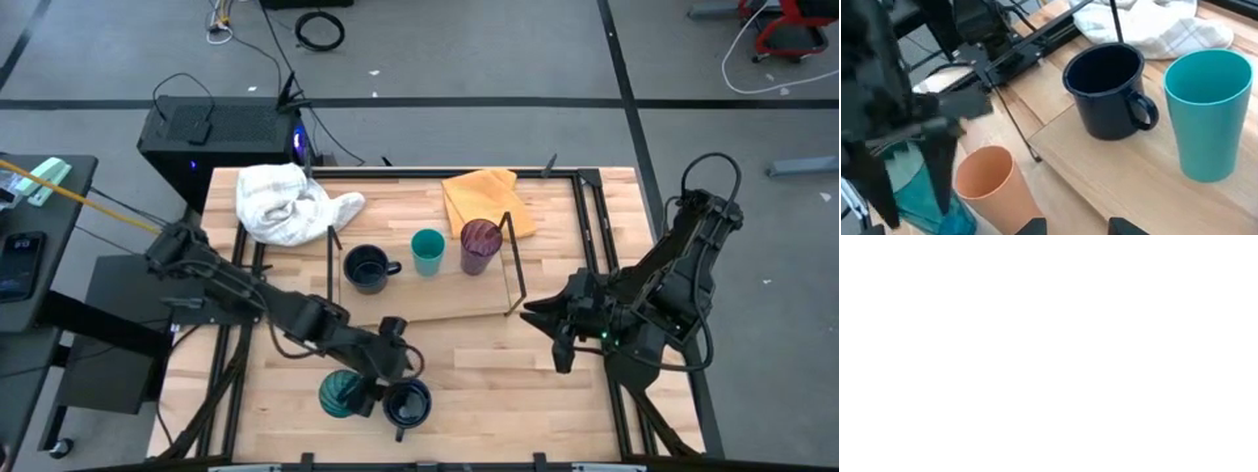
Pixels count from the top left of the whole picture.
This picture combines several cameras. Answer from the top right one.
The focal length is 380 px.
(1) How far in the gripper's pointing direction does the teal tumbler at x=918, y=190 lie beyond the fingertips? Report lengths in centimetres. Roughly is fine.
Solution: 31 cm.
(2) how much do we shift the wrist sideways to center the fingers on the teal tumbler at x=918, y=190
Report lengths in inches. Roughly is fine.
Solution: Left by 6 in.
